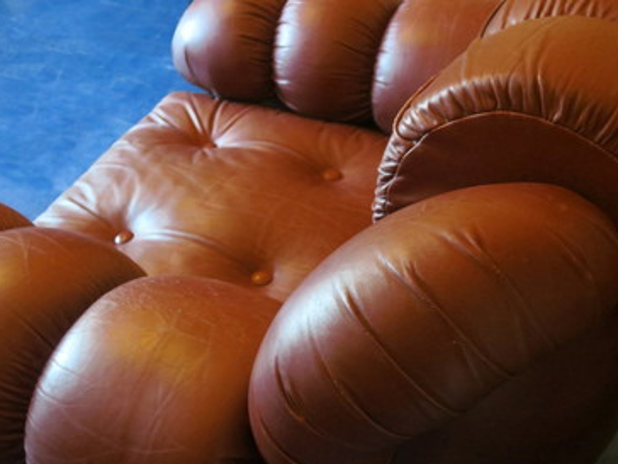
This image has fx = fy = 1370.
<question>Estimate how far from the lens the padded leather roll @ [589, 143] is. Answer in meters. No need to be exact.</question>
<answer>1.2 m</answer>
<question>How far do you reckon the padded leather roll @ [589, 143] is from the tufted seat cushion @ [226, 192] (meters)? No need to be exact.</question>
<answer>0.6 m</answer>
